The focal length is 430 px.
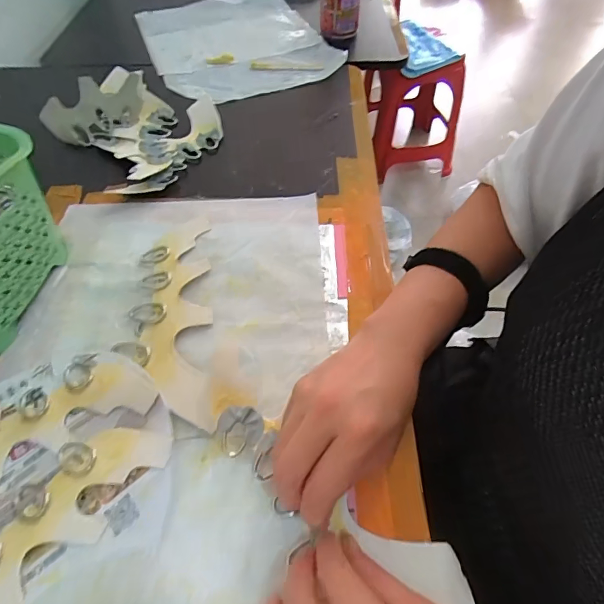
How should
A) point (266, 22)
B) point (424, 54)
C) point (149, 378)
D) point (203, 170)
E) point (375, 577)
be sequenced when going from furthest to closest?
point (424, 54)
point (266, 22)
point (203, 170)
point (149, 378)
point (375, 577)

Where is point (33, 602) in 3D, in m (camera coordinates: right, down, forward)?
(-0.157, 0.173, 0.264)

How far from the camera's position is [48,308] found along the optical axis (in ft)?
1.24

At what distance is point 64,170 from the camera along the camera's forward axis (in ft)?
1.72

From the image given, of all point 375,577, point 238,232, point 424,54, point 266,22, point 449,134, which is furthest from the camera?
point 449,134

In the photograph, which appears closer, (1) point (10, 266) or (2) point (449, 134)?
(1) point (10, 266)

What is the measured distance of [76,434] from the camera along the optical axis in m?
0.32

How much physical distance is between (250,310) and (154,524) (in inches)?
6.70

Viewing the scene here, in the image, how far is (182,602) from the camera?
267mm

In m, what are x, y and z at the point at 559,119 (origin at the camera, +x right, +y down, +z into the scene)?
(0.180, -0.128, 0.295)

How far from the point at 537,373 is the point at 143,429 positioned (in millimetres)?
265

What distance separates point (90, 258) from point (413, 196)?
1424 mm

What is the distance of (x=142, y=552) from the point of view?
278 millimetres

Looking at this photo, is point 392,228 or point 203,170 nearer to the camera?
point 203,170

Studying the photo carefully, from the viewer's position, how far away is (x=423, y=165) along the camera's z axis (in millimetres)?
1652

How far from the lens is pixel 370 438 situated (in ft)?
0.83

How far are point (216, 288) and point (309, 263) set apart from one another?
0.09 meters

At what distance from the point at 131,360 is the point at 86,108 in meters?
0.34

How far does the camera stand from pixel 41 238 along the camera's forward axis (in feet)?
1.20

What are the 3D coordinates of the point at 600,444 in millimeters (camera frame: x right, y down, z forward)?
(155, 73, 234)

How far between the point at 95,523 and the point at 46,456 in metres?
0.06

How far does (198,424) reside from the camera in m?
0.32
